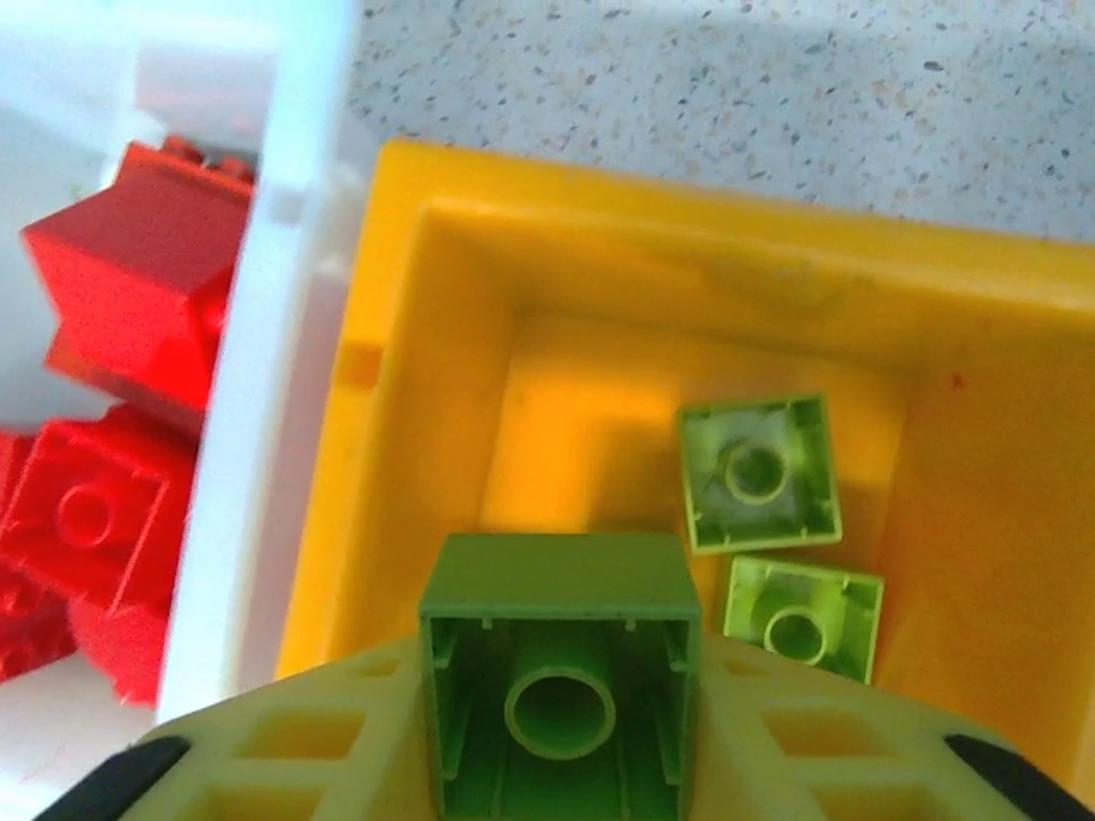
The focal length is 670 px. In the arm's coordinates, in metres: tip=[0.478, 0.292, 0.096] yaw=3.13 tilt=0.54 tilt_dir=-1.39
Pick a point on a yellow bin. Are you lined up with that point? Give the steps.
Yellow bin: at (430, 224)
Spot straight below the gripper: (559, 666)
Offset right in the image ≈ -0.019 m
Offset up in the image ≈ 0.064 m
Image right, in the arm's axes = (cos(yaw), sin(yaw)) = (cos(3.13), sin(3.13)) = (-1.000, 0.012)
Image up, in the arm's axes = (-sin(yaw), cos(yaw)) = (-0.012, -1.000)
Move = offset right × image right + offset up × image up = -0.019 × (-1.000, 0.012) + 0.064 × (-0.012, -1.000) = (0.018, -0.064) m
New position = tip + move = (0.478, 0.292) + (0.018, -0.064) = (0.496, 0.228) m
Length of the move = √(0.018² + (-0.064)²) = 0.066 m
Lined up (within 0.02 m)? 0.066 ≥ 0.02, so no
